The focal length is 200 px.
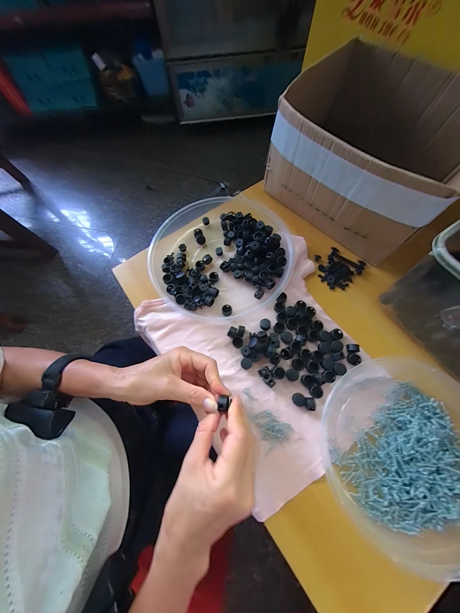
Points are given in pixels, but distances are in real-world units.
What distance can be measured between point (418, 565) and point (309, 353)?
22.4 centimetres

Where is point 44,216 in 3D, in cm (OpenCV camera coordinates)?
(-100.7, -49.0, 108.7)

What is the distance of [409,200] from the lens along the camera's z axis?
0.241 metres

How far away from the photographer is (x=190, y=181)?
108.4 centimetres

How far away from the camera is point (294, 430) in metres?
0.269

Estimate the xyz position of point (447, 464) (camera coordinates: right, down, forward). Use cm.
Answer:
(24.7, 17.9, 22.8)

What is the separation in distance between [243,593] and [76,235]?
154.3 cm

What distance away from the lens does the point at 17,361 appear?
0.884 feet

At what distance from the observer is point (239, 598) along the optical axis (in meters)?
0.598

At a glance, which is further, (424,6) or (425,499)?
(424,6)

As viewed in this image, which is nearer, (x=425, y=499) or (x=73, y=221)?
(x=425, y=499)

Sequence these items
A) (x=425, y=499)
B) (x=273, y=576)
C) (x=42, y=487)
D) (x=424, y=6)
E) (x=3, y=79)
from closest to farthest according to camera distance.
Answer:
1. (x=42, y=487)
2. (x=425, y=499)
3. (x=424, y=6)
4. (x=273, y=576)
5. (x=3, y=79)

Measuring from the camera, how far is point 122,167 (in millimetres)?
1144

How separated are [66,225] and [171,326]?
3.763 ft

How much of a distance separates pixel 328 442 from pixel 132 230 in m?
1.159

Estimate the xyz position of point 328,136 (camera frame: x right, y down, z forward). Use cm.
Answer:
(12.2, -21.1, 24.9)

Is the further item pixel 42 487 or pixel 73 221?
pixel 73 221

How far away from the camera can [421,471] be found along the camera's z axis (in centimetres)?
23.4

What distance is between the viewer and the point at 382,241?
0.308 m

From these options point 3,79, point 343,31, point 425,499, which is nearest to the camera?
point 425,499

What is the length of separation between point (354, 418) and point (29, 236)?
133.5 centimetres

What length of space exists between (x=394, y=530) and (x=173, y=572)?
0.790ft

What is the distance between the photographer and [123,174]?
44.83 inches
